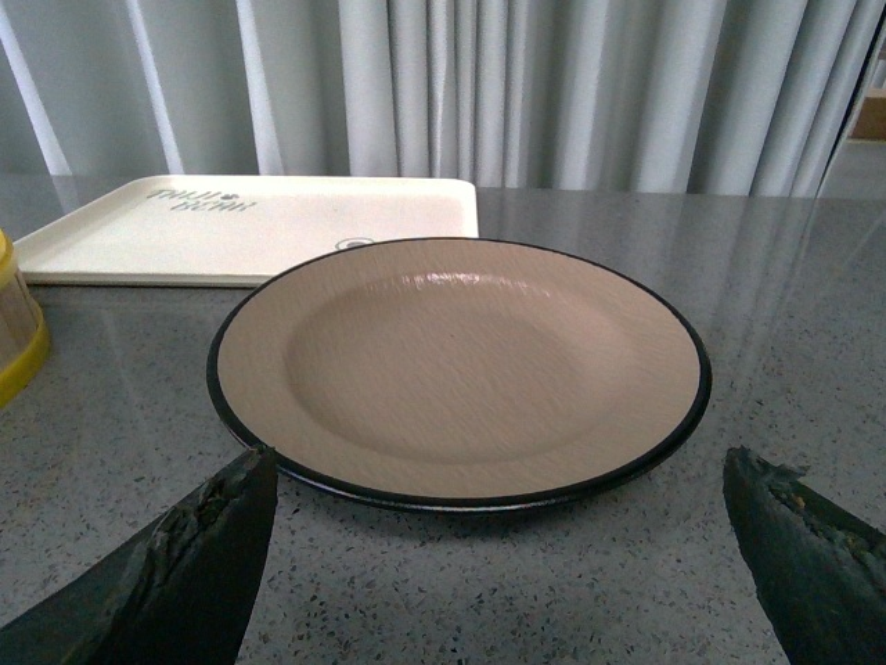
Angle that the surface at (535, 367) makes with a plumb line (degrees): 81
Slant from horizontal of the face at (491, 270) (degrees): 37
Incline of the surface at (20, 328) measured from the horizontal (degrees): 88
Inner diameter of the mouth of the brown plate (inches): 8.0
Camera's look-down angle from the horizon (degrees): 30
